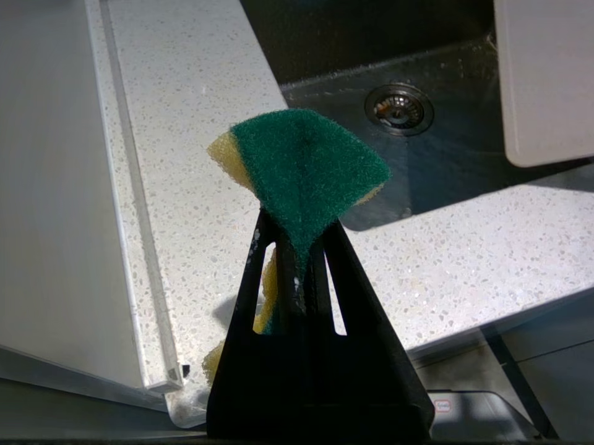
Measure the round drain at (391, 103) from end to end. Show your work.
True size ≈ 11.8 cm
Edge pixels: (372, 90), (428, 127)
Size in pixels = √((428 − 372)² + (127 − 90)²) = 67 px
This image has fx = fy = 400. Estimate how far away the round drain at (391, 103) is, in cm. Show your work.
Distance = focal length × true size / size in pixels = 400 × 11.8 / 67 = 70.4 cm
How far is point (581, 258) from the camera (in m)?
0.31
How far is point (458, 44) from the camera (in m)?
0.74
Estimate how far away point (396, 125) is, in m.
0.67
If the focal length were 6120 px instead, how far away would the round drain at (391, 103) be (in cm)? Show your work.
Distance = focal length × true size / size in pixels = 6120 × 11.8 / 67 = 1077.9 cm
